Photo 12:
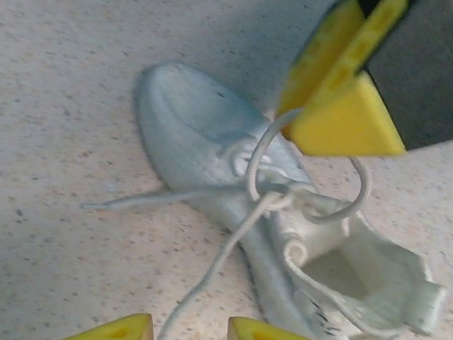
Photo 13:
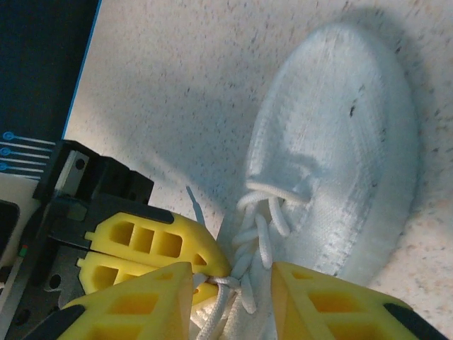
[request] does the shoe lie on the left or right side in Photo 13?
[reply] right
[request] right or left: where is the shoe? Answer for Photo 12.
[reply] right
